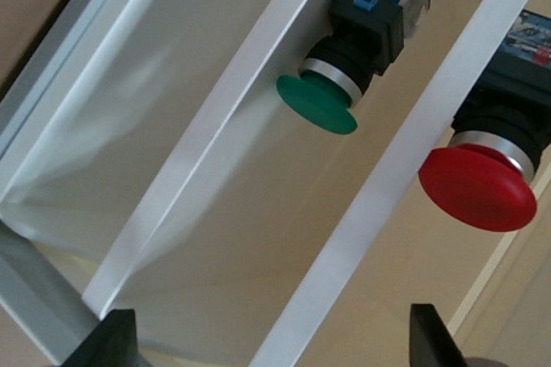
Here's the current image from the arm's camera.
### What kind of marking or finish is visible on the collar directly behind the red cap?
A plain, silvery metallic finish

### The red-capped button at x=485, y=176 left of the gripper?
No.

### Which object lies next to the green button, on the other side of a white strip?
The red button lies next to the green button, across the white strip.

### How far are the pincers' tips from the green-capped button at x=331, y=92? Reply in plain English.
The separation between the fingertips and the green-capped button at x=331, y=92 measures 8.7 centimeters.

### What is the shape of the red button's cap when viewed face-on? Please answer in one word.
Round

